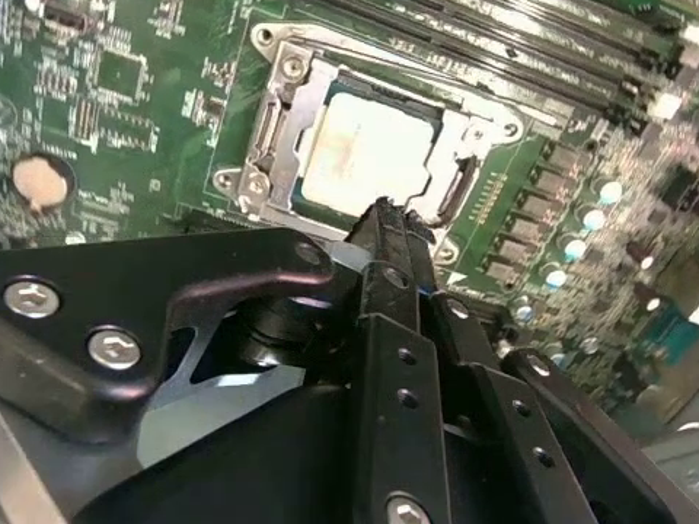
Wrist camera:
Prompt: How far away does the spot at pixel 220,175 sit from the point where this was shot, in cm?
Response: 22.2 centimeters

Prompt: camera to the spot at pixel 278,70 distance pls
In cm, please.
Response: 19.8 centimeters

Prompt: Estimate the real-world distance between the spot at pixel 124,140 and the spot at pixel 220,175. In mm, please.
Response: 37 millimeters

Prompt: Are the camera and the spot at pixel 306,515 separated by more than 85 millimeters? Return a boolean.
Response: false

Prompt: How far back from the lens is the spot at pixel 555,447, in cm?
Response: 8.7 centimeters

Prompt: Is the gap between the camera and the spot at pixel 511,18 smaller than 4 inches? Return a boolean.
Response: false

